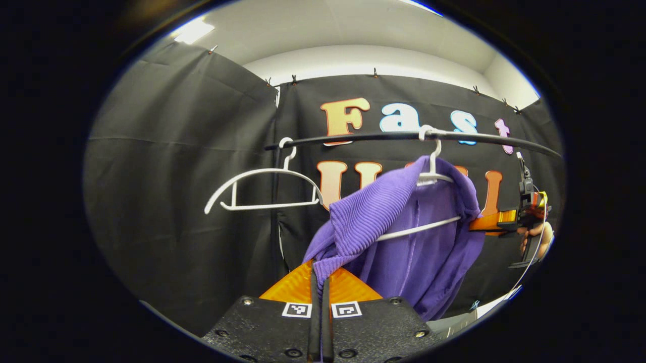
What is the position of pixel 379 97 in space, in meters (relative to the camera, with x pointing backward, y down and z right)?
(-0.763, -0.562, 0.330)

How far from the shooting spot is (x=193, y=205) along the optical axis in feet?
1.50

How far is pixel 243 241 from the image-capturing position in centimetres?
68.7

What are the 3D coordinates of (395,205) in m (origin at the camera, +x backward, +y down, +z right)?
(-0.148, 0.025, 0.073)

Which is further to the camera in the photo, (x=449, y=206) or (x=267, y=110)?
(x=267, y=110)

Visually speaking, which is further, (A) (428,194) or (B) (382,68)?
(B) (382,68)

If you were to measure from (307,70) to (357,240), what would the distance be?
131.3cm

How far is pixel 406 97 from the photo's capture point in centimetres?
71.5

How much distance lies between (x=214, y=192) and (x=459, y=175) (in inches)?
30.16

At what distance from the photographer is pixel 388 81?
0.75 metres

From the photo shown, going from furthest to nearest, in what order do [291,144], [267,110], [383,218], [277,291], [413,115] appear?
[267,110], [413,115], [291,144], [383,218], [277,291]

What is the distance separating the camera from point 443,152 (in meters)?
0.64

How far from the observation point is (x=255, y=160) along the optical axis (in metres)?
0.78

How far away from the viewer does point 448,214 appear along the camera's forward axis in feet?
0.71

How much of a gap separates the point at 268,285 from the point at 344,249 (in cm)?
99.2

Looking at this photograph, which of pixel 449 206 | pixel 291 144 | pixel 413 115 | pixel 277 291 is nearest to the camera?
pixel 277 291

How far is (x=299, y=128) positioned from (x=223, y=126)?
446mm

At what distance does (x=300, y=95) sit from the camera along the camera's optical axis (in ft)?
2.97

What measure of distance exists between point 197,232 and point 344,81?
119.6cm

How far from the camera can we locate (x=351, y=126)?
0.80 meters

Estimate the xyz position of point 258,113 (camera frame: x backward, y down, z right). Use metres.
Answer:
(-0.821, -0.471, -0.377)

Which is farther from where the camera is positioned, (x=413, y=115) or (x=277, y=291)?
(x=413, y=115)

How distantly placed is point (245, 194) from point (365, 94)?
0.90m
